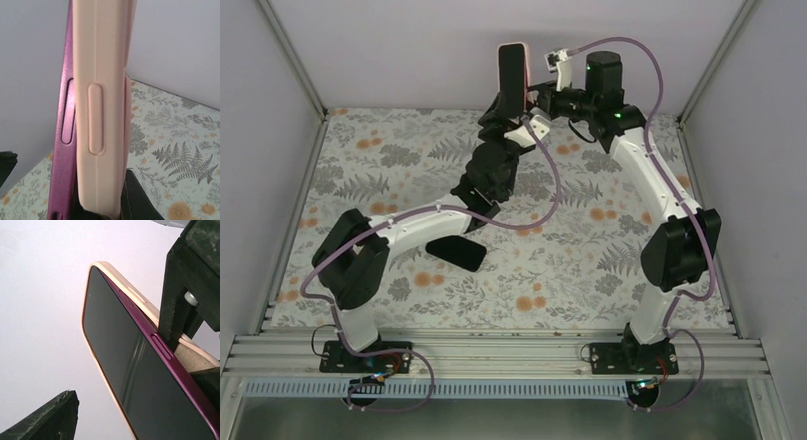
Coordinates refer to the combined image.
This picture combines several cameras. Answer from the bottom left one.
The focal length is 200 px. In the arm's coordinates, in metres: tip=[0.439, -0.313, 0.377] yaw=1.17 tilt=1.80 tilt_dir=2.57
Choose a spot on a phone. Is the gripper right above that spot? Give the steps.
Phone: at (127, 371)
Going straight down, the gripper lands at: (165, 428)
Offset right in the image ~ -0.006 m
Offset up in the image ~ 0.034 m
Image right, in the arm's axes = (cos(yaw), sin(yaw)) = (cos(1.17), sin(1.17)) = (0.390, 0.921)
Image up, in the arm's axes = (-sin(yaw), cos(yaw)) = (-0.921, 0.390)
Move = offset right * image right + offset up * image up = -0.006 * (0.390, 0.921) + 0.034 * (-0.921, 0.390) = (-0.034, 0.008) m
New position = tip + move = (0.439, -0.313) + (-0.034, 0.008) = (0.405, -0.305) m
Length of the move = sqrt((-0.034)**2 + 0.008**2) = 0.035 m
Lined up (within 0.02 m)? 0.035 >= 0.02, so no
